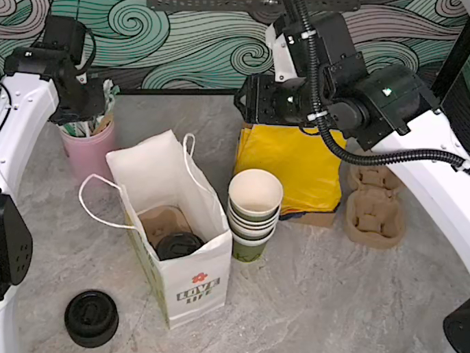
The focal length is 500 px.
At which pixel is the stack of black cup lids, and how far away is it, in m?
(92, 317), 0.834 m
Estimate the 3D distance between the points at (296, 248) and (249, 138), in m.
0.25
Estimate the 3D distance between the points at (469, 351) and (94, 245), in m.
0.66
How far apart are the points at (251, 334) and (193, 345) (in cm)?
10.2
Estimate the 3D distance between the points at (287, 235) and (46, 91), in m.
0.58
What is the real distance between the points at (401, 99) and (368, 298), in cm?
54.4
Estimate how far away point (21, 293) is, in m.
0.91
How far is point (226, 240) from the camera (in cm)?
69.4
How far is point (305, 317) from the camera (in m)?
0.89
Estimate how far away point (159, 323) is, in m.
0.87
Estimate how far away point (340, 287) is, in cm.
91.6
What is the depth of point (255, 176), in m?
0.84
